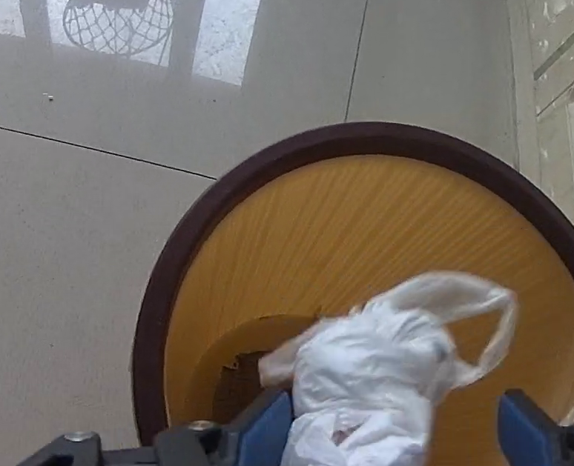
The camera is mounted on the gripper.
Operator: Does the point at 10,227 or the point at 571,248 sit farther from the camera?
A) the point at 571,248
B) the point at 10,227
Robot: B
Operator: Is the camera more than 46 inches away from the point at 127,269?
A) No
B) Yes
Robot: A
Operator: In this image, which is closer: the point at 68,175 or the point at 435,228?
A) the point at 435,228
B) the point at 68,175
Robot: A
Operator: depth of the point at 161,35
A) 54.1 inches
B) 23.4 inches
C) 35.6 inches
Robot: B
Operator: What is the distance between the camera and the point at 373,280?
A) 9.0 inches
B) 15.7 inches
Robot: B
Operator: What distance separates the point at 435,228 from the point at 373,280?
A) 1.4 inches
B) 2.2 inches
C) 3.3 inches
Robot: C
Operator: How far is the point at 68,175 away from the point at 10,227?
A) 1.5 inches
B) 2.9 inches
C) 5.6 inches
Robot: B
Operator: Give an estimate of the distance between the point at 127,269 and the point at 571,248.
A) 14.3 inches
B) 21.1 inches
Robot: A
